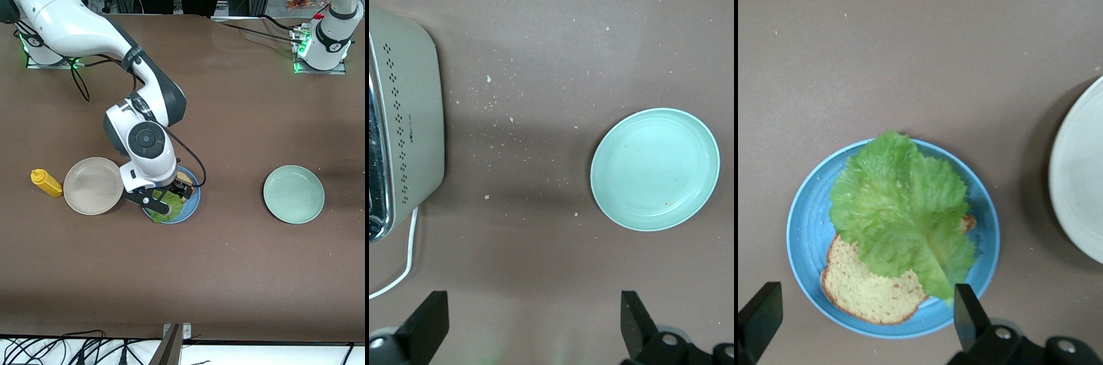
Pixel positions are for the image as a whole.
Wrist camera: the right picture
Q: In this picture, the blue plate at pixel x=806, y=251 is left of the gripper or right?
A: left
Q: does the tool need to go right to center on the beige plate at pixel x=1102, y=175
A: yes
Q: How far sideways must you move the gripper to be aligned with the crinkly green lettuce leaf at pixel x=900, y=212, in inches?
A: right 0.8 in
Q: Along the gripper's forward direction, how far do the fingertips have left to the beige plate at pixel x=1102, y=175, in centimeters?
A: approx. 11.6 cm
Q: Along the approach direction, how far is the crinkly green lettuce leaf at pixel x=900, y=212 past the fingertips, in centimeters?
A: approx. 9.2 cm
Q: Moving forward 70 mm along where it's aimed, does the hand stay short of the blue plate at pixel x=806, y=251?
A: yes
